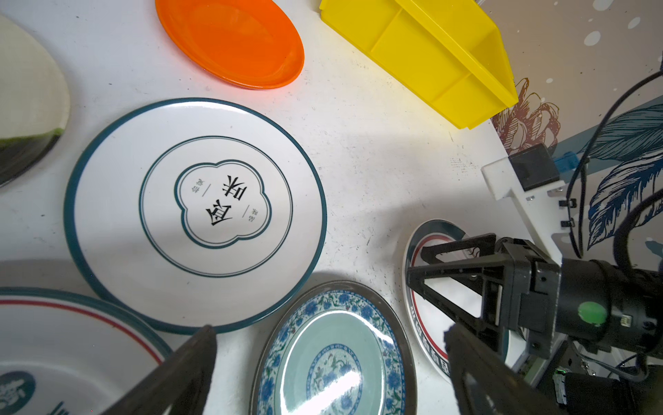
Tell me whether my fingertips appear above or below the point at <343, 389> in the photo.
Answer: In the photo, the fingertips are above the point at <343, 389>.
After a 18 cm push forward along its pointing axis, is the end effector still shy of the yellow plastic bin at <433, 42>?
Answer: Yes.
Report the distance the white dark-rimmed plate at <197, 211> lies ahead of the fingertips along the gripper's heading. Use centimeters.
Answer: 10.0 cm from the fingertips.
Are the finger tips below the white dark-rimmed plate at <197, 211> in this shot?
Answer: Yes.
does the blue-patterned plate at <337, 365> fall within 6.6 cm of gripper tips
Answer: No.
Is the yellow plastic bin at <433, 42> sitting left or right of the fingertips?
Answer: Right, as far as I can tell.
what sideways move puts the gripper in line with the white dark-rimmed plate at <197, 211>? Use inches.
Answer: Around 4.2 in to the left.
